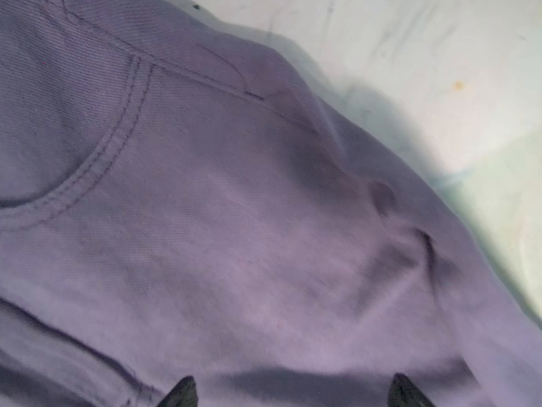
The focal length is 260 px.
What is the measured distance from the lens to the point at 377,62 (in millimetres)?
153

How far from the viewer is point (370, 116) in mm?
155

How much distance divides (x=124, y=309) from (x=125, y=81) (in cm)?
12.2

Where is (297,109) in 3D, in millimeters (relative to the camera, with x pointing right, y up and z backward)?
(16, 50, -155)

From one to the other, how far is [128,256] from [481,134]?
226mm

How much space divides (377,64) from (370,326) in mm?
151

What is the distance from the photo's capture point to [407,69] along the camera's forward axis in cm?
15.3

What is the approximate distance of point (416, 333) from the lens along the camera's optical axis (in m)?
0.16

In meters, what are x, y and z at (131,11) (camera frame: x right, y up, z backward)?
(-0.072, 0.094, -0.153)

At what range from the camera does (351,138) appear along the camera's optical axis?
0.493 ft

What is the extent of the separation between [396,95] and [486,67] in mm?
59

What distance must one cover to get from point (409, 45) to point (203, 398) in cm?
23.8

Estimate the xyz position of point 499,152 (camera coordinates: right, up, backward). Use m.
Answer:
(0.145, 0.030, -0.155)

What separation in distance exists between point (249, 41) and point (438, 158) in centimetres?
12.9

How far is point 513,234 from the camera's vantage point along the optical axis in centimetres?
15.7

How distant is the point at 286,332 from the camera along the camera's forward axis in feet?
0.53

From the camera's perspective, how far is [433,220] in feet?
0.47

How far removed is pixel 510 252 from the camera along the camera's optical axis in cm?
15.8
